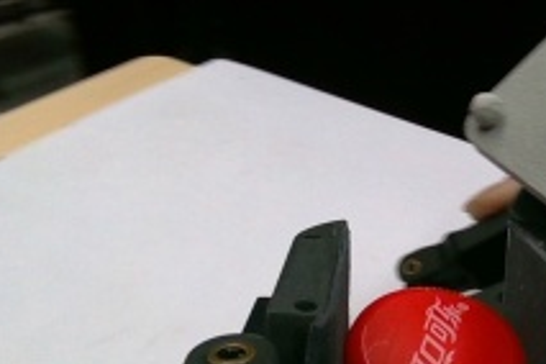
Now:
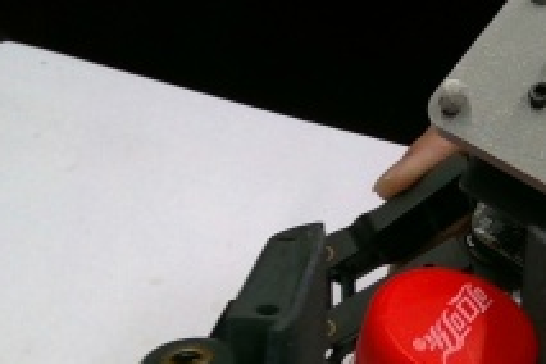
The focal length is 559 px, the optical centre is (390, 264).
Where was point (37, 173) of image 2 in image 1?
[220, 173]
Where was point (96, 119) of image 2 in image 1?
[277, 129]
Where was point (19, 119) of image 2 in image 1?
[215, 126]
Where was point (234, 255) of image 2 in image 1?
[376, 268]
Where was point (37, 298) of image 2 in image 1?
[199, 284]
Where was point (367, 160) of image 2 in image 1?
hidden
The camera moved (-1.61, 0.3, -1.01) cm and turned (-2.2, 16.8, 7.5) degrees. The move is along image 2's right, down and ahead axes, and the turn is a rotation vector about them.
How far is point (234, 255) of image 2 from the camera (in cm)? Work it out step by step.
Same point in image 1: (376, 268)
Lens distortion: small
Without the rotation = (376, 268) rotated by (2.2, -16.8, -7.5) degrees = (206, 259)
Shift in x = 206 - 234 = -28 px
Pixels from centre = 206 - 390 = -184 px
Depth = (focal length · move right - pixels from centre · move ahead) / shift = (559 · (-1.61) - (-184) · (-1.01)) / (-28) = (-899.99 - 185.84) / (-28) = -1085.83 / (-28) = 38.8 cm
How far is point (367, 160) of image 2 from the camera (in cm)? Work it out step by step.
Same point in image 1: hidden, so can't triangulate
Estimated depth ≈ 50.6 cm
